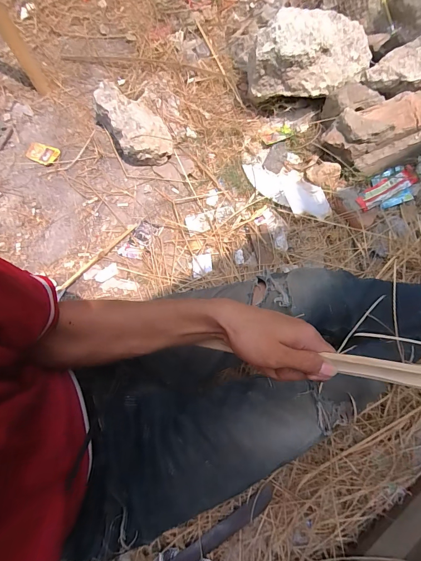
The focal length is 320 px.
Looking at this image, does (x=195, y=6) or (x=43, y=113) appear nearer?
(x=43, y=113)

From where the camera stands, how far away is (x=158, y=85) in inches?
42.52

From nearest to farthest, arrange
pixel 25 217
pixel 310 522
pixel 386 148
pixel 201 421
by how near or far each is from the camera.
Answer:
1. pixel 201 421
2. pixel 310 522
3. pixel 386 148
4. pixel 25 217

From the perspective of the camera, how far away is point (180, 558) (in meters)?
0.67

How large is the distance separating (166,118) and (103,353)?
911mm

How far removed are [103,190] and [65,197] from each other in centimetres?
11.8

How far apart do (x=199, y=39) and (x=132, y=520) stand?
4.562 feet

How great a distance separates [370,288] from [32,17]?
56.46 inches

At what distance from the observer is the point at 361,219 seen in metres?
0.89

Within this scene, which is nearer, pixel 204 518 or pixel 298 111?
pixel 204 518

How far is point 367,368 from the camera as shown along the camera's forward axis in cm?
31.6

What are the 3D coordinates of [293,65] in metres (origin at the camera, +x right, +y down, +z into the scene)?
(0.234, -0.603, 0.889)

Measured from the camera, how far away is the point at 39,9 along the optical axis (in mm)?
1140

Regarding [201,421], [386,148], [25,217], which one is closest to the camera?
[201,421]

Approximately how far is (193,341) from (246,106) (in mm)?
951

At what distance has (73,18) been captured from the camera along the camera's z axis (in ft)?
3.77

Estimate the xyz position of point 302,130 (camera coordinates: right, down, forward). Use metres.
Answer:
(0.294, -0.481, 1.014)

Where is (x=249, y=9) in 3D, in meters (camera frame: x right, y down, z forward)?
(0.146, -1.009, 1.176)

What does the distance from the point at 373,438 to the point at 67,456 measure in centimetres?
64.1

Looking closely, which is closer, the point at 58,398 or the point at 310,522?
the point at 58,398

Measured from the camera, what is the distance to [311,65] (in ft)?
2.98

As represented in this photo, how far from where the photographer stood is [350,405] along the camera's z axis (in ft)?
1.82

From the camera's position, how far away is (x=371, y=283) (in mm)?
632
